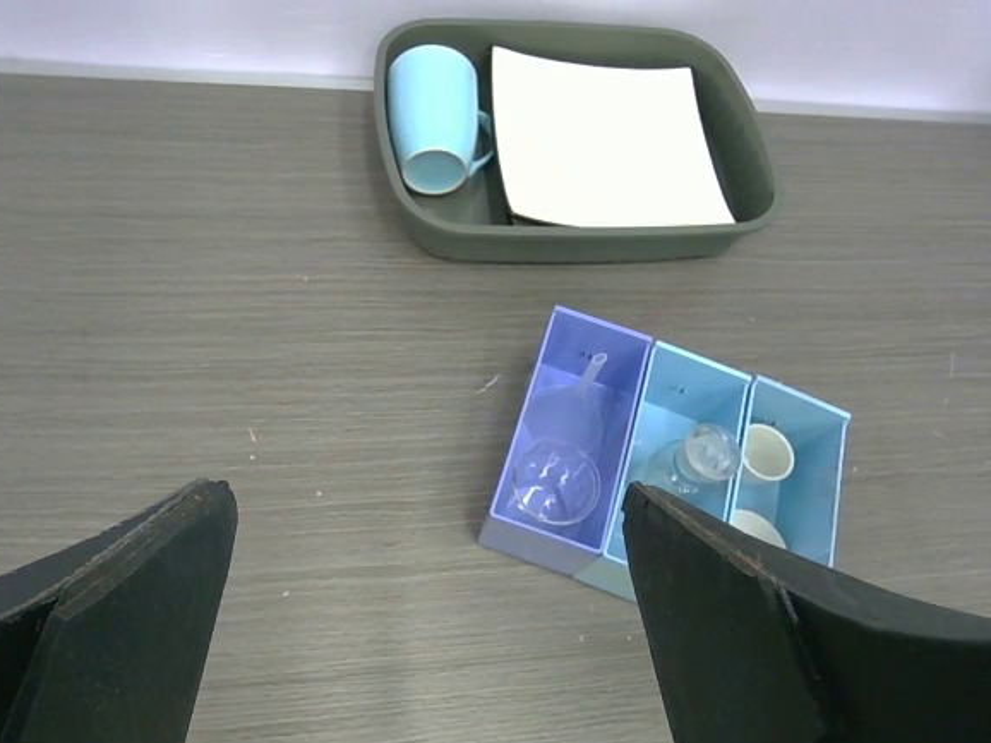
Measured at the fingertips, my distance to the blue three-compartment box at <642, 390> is 351 millimetres.
